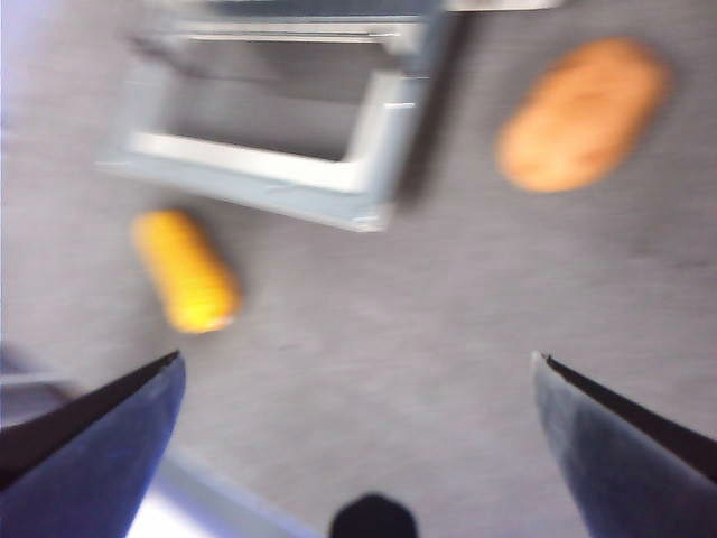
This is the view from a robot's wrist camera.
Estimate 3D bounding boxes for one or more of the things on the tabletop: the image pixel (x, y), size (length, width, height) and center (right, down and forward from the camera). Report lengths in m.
- gray metal frame: [355, 193], [0.344, 0.162, 0.043], [-0.103, -0.137, 0.427] m
- yellow corn cob: [197, 293], [0.152, 0.081, 0.038], [-0.162, -0.002, 0.445] m

